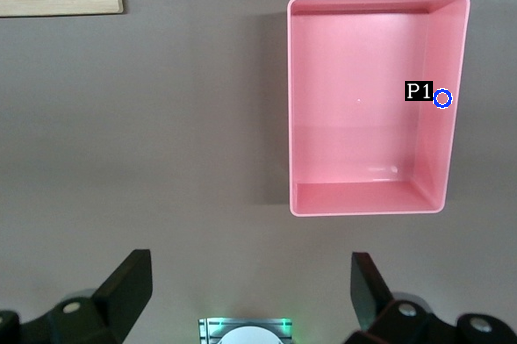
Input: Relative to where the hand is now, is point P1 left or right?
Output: right
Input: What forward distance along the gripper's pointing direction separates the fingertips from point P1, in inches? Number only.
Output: 14.0
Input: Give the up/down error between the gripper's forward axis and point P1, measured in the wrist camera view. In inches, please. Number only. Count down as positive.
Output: -2.9
